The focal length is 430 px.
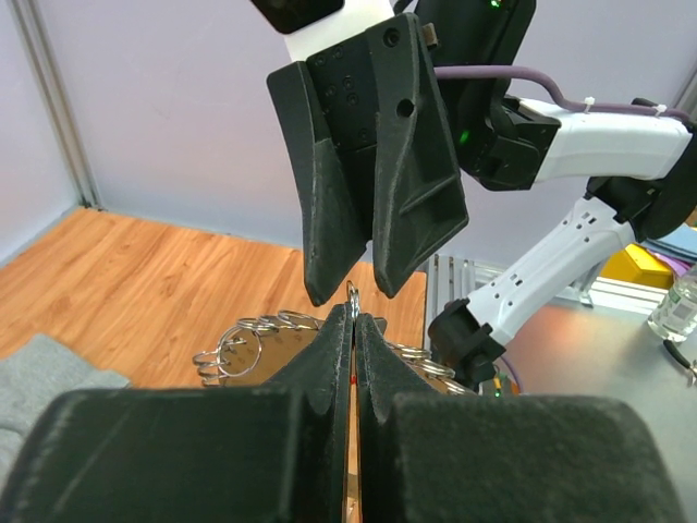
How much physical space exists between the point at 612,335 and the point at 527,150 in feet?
1.90

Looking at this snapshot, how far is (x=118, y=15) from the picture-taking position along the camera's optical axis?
0.67 metres

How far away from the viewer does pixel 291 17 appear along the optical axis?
0.21 meters

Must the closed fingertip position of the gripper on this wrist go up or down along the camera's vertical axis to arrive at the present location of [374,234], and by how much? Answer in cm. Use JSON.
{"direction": "up", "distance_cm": 3.0}

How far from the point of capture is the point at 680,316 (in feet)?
2.31

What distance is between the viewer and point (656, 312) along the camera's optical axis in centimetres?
74.8

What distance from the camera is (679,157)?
1.307ft

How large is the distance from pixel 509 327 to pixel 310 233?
1.263 feet

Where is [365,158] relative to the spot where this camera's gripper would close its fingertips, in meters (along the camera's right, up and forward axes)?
(0.006, 0.074, 0.070)

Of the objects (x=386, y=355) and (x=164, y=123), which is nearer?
(x=386, y=355)

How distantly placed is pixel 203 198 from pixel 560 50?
0.68 meters

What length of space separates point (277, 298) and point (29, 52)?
58.2 cm

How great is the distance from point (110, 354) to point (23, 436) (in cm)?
14.1

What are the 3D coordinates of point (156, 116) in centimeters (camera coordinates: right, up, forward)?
(-36.0, 27.0, 76.3)

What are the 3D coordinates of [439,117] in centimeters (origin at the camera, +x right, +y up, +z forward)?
(3.8, 6.8, 19.4)

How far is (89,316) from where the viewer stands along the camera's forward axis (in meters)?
0.64

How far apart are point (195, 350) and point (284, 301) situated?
16.3 cm

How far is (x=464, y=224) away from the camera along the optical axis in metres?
0.21

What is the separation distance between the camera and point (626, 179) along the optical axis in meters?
0.44

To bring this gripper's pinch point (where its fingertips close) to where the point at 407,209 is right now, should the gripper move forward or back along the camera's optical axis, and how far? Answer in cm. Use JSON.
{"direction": "forward", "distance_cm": 2.7}

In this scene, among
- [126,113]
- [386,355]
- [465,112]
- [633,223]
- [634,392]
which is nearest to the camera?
[386,355]

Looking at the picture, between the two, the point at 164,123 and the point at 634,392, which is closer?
the point at 634,392

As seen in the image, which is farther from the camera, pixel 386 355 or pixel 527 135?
pixel 527 135

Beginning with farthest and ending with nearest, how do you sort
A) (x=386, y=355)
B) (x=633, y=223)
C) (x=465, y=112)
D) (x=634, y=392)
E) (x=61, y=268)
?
1. (x=61, y=268)
2. (x=634, y=392)
3. (x=633, y=223)
4. (x=465, y=112)
5. (x=386, y=355)

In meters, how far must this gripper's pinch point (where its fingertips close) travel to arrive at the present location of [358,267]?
0.66

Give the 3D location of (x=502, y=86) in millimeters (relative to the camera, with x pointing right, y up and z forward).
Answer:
(99, 120, 284)

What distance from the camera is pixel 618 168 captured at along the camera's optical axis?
0.39 meters
